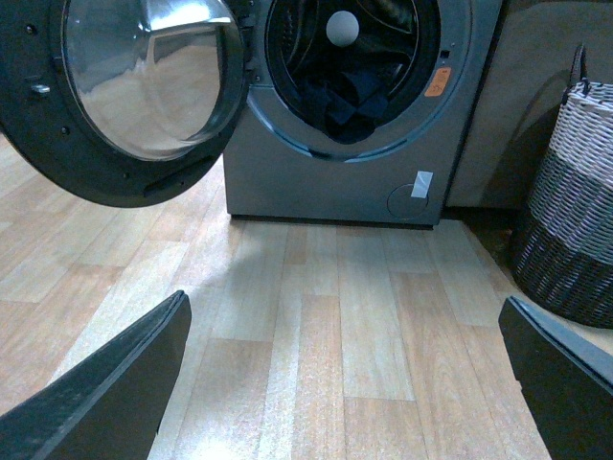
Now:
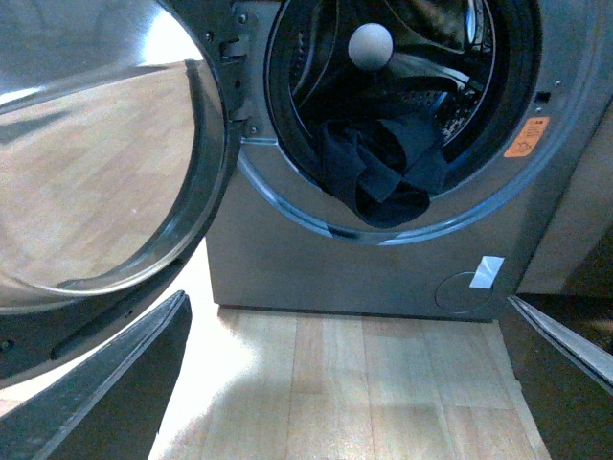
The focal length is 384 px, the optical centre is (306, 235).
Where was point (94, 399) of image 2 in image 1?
on the gripper
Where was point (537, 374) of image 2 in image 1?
on the gripper
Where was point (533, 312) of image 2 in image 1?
on the gripper
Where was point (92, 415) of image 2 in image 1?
on the gripper
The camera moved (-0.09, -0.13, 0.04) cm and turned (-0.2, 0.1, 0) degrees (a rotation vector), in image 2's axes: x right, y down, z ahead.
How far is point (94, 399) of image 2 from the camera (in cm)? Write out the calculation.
Match in image 1: it moves with the camera, so can't triangulate
Depth ≈ 6.4 cm
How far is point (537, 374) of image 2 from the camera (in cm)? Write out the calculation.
Match in image 1: it moves with the camera, so can't triangulate
Depth ≈ 8.6 cm
